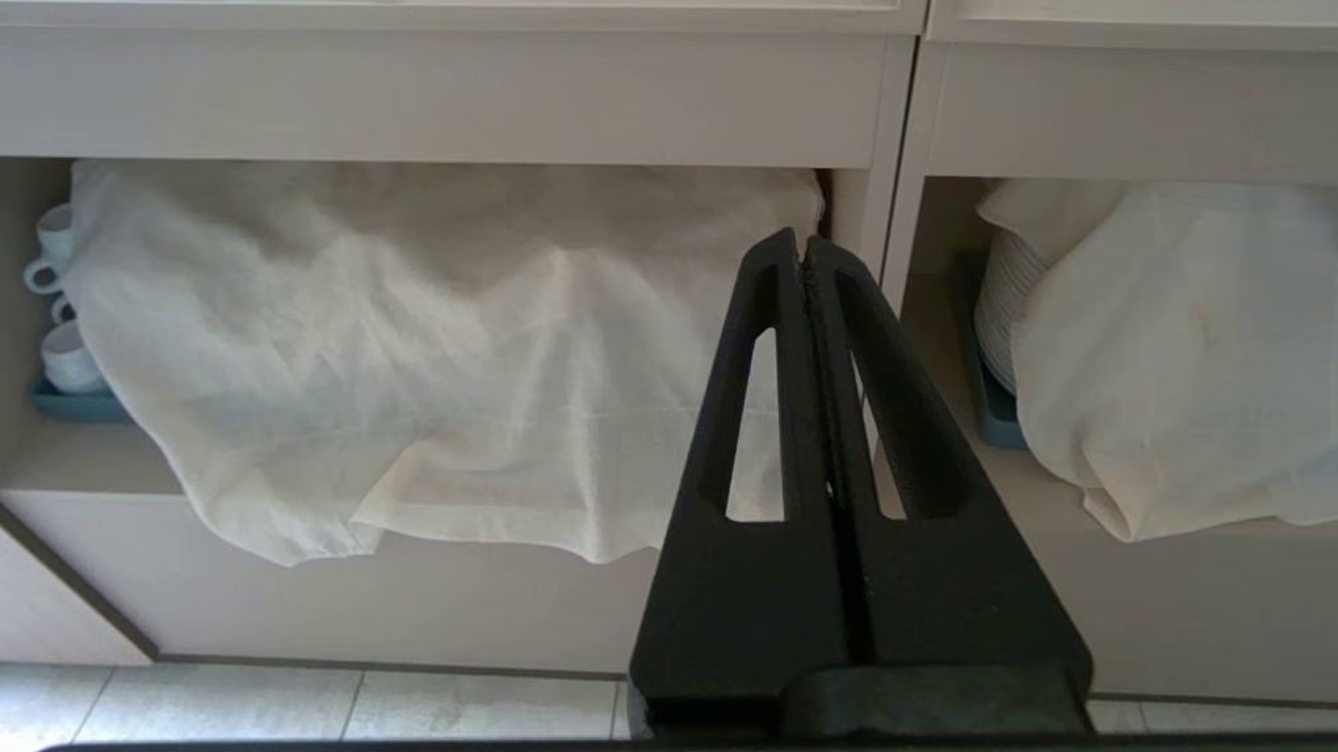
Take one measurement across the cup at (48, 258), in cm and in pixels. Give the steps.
Actual size ≈ 9.7 cm
Edges: (38, 293), (65, 204)
Apparent size = sqrt((65 - 38)^2 + (293 - 204)^2) = 93 px
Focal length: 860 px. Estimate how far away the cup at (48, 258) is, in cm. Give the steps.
Distance = focal length * actual size / apparent size = 860 * 9.7 / 93 = 89.7 cm
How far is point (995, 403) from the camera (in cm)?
84.2
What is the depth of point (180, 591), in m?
0.95
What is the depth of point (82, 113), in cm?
50.6
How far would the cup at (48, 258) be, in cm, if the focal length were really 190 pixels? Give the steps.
Distance = focal length * actual size / apparent size = 190 * 9.7 / 93 = 19.8 cm
